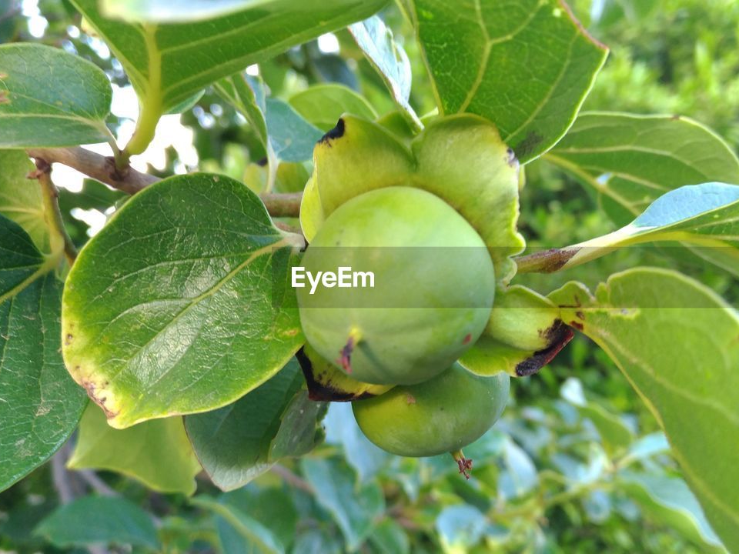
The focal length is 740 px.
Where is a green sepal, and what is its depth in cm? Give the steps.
Pixel: (427, 168)
Edges: (315, 148), (518, 199)
Apparent size = sqrt((518 - 315)^2 + (199 - 148)^2) = 209 px
Actual size: about 4.5 cm
Distance = focal length * actual size / apparent size = 740 * 4.5 / 209 = 15.9 cm
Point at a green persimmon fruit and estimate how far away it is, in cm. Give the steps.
Pixel: (400, 291)
Edges: (349, 374), (443, 202)
Apparent size = sqrt((443 - 349)^2 + (374 - 202)^2) = 196 px
Actual size: about 3.8 cm
Distance = focal length * actual size / apparent size = 740 * 3.8 / 196 = 14.3 cm
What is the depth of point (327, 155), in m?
0.161
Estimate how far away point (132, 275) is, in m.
0.156
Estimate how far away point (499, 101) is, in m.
0.158
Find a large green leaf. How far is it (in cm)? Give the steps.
Pixel: (180, 302)
Edges: (98, 402), (261, 203)
Apparent size = sqrt((261 - 98)^2 + (402 - 203)^2) = 257 px
Actual size: about 5.5 cm
Distance = focal length * actual size / apparent size = 740 * 5.5 / 257 = 15.8 cm
